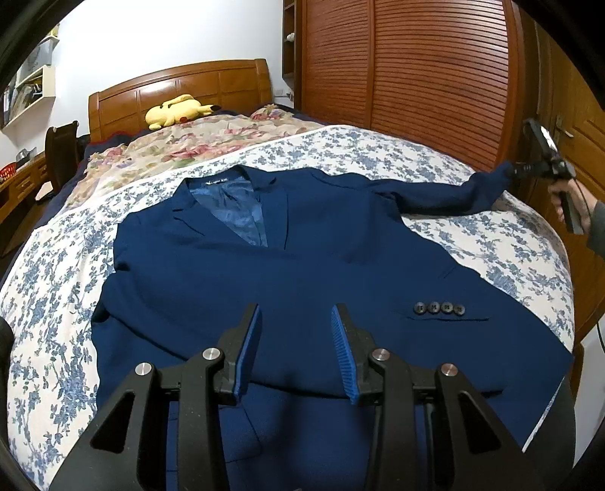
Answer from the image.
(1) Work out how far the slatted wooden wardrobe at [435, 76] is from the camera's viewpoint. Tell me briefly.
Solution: Depth: 564 mm.
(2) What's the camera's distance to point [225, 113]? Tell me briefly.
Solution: Close to 1282 mm.
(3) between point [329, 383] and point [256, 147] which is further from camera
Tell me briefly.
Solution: point [256, 147]
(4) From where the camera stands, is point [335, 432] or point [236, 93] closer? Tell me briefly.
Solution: Point [335, 432] is closer.
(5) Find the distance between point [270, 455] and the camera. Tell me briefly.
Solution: Looks like 112 mm.
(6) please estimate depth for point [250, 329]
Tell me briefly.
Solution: The camera is 90 mm from point [250, 329].
